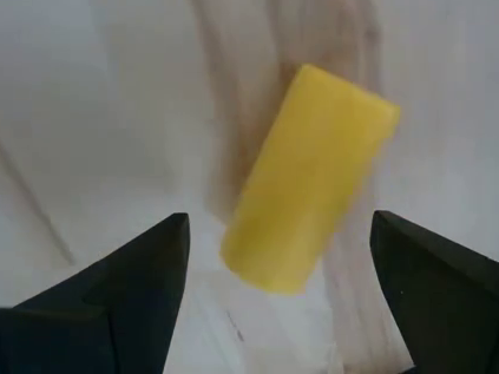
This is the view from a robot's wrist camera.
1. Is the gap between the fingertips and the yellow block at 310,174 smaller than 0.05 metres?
yes
